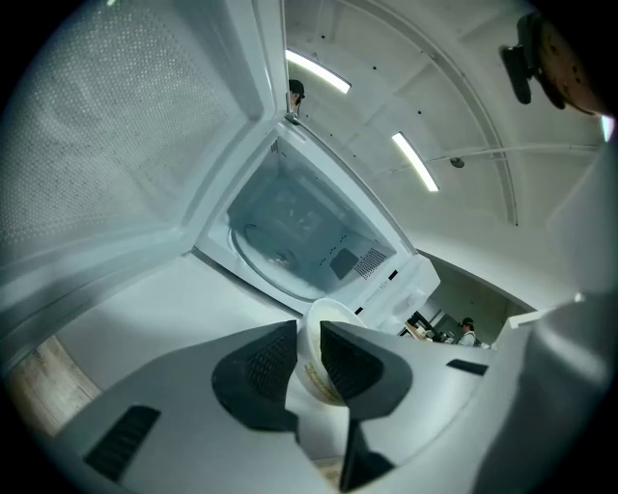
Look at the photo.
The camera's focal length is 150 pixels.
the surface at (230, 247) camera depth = 8.4 inches.
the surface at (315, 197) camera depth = 16.5 inches.
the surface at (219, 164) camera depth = 5.0 inches.
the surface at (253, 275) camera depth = 8.4 inches.
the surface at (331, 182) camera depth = 7.9 inches.
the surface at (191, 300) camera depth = 5.7 inches.
